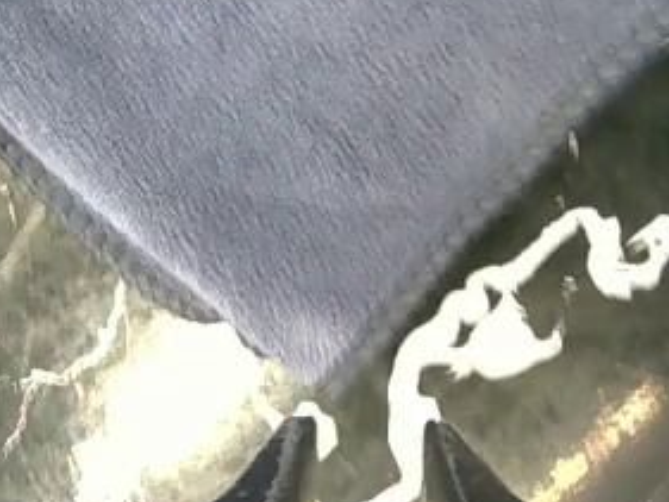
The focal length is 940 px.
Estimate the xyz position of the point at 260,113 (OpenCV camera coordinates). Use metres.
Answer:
(-0.014, -0.026, 0.179)

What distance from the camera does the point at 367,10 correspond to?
17.7cm

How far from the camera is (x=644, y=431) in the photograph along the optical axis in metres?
0.20

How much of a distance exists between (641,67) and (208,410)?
4.49 inches

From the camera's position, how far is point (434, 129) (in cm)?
17.6

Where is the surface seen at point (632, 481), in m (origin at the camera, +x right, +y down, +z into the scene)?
(0.065, 0.051, 0.199)

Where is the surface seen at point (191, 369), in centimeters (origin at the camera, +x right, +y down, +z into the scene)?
(-3.0, 2.6, 20.0)

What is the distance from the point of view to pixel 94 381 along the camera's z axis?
0.663 feet

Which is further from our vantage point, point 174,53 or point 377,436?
point 377,436

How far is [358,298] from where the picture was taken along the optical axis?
0.582 feet

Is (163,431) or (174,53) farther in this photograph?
(163,431)

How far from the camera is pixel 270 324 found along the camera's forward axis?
179 millimetres

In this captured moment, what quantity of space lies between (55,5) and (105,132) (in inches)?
0.97

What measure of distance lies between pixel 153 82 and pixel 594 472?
0.12 meters

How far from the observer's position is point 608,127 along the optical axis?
0.611 ft

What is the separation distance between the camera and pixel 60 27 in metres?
0.18

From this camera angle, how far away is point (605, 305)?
192mm

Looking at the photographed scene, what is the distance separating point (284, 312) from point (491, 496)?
7.9cm

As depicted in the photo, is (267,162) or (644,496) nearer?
(267,162)

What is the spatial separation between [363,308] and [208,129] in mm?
45
